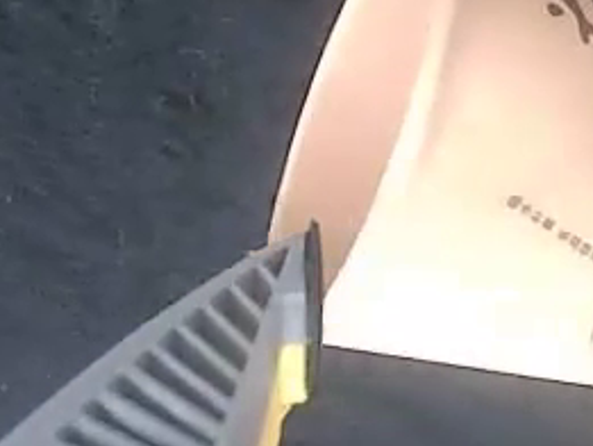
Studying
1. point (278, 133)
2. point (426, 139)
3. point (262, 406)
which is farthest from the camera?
point (278, 133)

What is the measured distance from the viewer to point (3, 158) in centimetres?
22.8

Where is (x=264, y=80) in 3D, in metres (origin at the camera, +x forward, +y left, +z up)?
(0.208, 0.007, 0.029)

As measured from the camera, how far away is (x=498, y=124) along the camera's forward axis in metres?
0.137

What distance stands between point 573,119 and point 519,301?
2.8 centimetres

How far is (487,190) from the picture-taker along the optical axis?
0.455 feet

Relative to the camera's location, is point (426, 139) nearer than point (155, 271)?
Yes

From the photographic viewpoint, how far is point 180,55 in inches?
8.23

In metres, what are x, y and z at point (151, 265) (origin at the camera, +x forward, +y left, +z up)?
(0.235, 0.032, -0.009)

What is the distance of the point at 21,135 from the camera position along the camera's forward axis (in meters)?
0.224

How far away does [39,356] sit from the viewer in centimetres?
25.3

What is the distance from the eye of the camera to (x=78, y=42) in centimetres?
21.1

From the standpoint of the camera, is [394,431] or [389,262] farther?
[394,431]

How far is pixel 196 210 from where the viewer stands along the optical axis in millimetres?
226

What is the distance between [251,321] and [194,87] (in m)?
0.105

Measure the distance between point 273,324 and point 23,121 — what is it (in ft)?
0.404

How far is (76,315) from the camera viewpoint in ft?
0.804

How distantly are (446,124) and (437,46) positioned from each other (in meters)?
0.010

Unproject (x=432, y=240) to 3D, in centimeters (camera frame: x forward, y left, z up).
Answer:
(14.1, -1.8, -0.2)

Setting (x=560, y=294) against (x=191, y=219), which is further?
(x=191, y=219)

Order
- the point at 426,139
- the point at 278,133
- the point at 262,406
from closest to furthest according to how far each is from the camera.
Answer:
the point at 262,406, the point at 426,139, the point at 278,133

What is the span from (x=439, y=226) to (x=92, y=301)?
123 millimetres

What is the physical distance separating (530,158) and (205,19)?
0.088m
